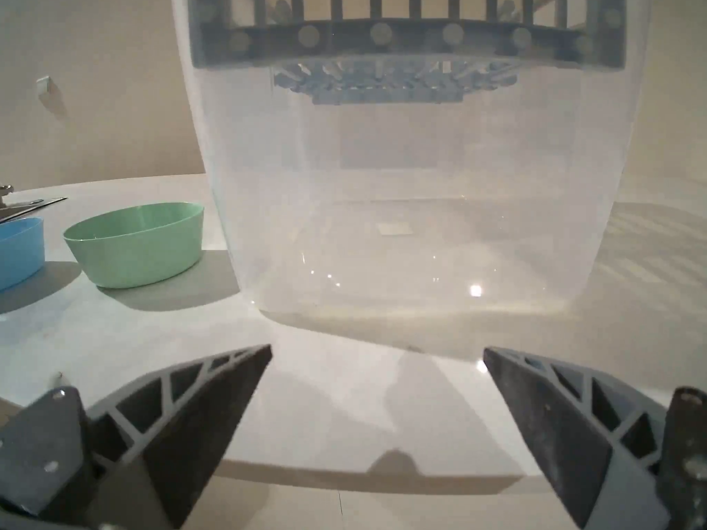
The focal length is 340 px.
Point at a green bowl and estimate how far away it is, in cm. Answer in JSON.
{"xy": [142, 245], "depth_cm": 23.2}
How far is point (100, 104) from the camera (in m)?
1.07
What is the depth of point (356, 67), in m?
0.15
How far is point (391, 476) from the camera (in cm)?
11.2
